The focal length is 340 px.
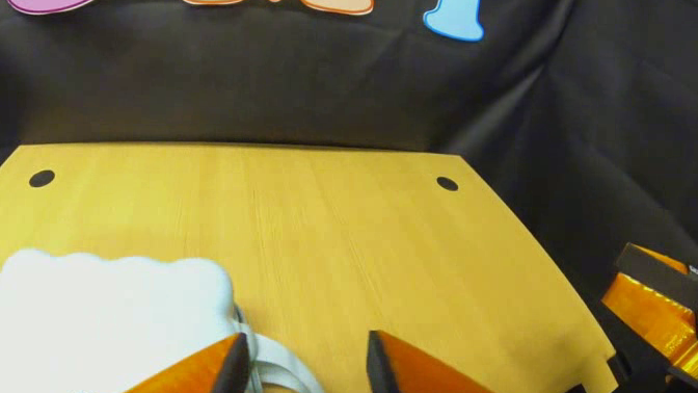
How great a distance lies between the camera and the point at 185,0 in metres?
0.405

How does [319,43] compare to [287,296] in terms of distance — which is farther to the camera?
[319,43]

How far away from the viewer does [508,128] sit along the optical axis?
0.837 m

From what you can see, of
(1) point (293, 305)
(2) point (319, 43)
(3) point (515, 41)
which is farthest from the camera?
(3) point (515, 41)

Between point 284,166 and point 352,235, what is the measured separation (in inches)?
8.78

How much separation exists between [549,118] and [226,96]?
32.39 inches

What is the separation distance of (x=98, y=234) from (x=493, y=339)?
1.978 ft

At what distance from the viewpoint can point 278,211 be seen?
1.728 ft

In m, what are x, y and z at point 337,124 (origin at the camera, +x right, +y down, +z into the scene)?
(-0.024, -0.175, 0.695)

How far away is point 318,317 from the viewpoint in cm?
38.1

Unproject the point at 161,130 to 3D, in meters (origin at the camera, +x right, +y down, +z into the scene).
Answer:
(-0.370, -0.154, 0.576)

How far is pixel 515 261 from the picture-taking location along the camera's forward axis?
56.9 cm

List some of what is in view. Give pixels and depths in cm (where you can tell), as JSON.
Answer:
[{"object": "wooden tabletop", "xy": [326, 240], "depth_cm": 50.0}, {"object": "white suitcase", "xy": [87, 344]}]

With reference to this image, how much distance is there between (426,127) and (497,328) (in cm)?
53.1

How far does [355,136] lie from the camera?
0.734 metres

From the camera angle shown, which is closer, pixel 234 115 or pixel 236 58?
pixel 236 58

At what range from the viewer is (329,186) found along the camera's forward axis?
0.622m

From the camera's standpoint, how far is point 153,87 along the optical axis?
0.503m
